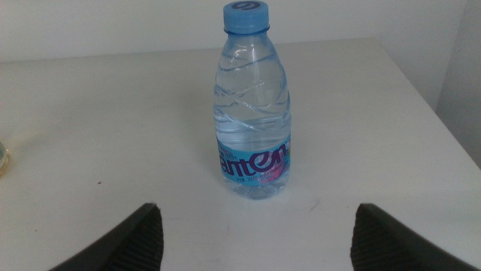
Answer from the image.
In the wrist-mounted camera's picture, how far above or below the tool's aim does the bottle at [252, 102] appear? That's 0.5 centimeters up, gripper frame.
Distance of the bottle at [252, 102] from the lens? 25.7 centimeters.
